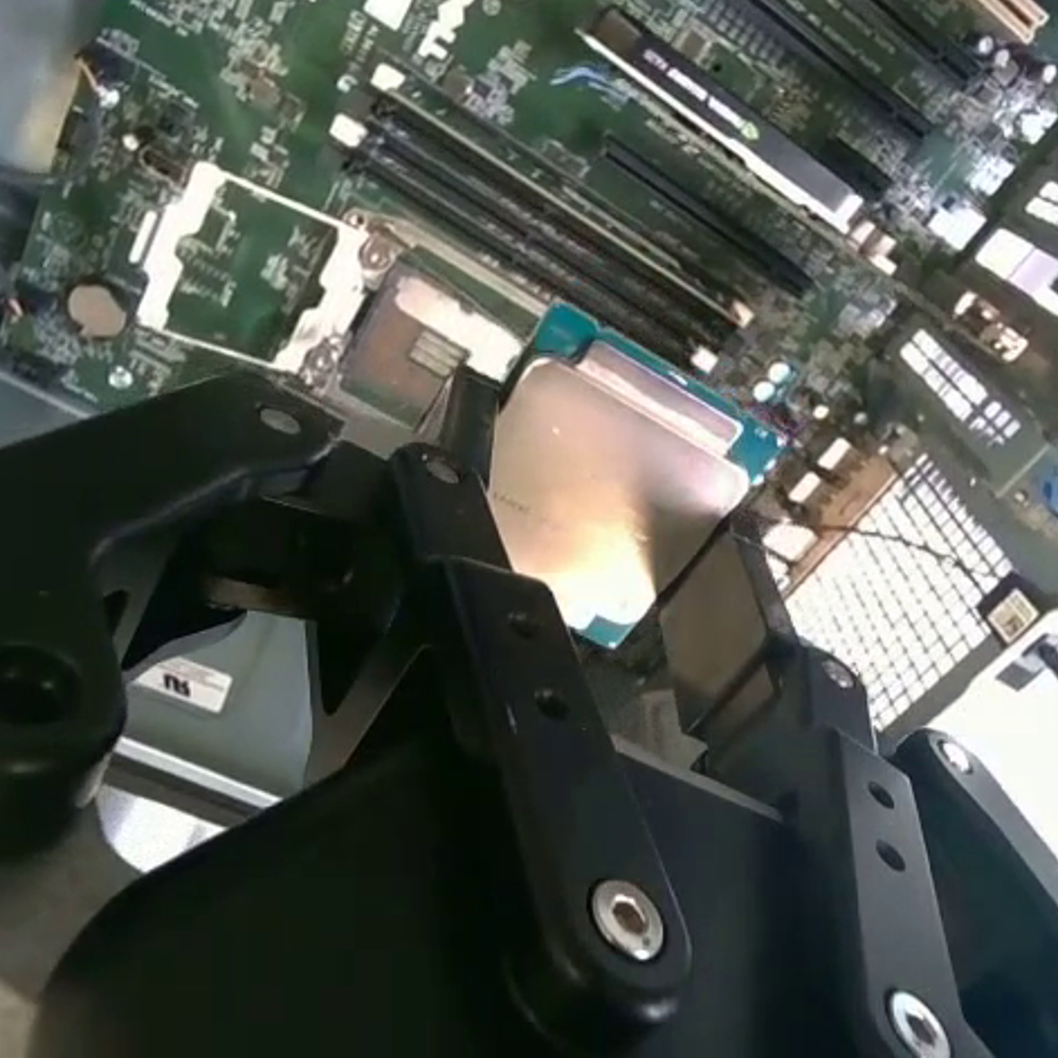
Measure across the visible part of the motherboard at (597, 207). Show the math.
Real size ~ 33.5 cm
Edge pixels: (41, 207), (984, 207)
Size in pixels = 984 - 41 = 943 px
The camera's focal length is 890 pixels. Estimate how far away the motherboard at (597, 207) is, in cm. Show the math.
Depth = focal length * real size / size in pixels = 890 * 33.5 / 943 = 31.6 cm
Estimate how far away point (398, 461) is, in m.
0.113
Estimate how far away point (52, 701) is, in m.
0.065
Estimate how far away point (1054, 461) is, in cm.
24.2
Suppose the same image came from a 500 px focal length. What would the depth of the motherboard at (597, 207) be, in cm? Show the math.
Depth = focal length * real size / size in pixels = 500 * 33.5 / 943 = 17.8 cm
